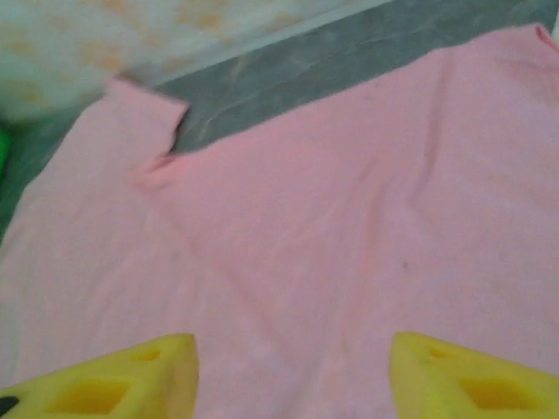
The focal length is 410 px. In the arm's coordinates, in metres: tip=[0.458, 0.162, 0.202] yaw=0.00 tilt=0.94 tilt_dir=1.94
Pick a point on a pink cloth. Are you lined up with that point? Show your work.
Pink cloth: pixel (353, 212)
Going straight down, the gripper lands at: (427, 361)
Error right in the picture ≈ -0.041 m
Error up in the picture ≈ 0.103 m
Picture right, in the arm's axes = (cos(yaw), sin(yaw)) = (cos(0.00), sin(0.00)) = (1.000, 0.000)
Picture up, in the arm's axes = (-sin(yaw), cos(yaw)) = (0.000, 1.000)
Move = error right × picture right + error up × picture up = -0.041 × (1.000, 0.000) + 0.103 × (0.000, 1.000) = (-0.041, 0.103) m
New position = tip + move = (0.458, 0.162) + (-0.041, 0.103) = (0.417, 0.265) m
Length of the move = √((-0.041)² + 0.103²) = 0.111 m
Lined up (within 0.02 m)? 0.111 ≥ 0.02, so no
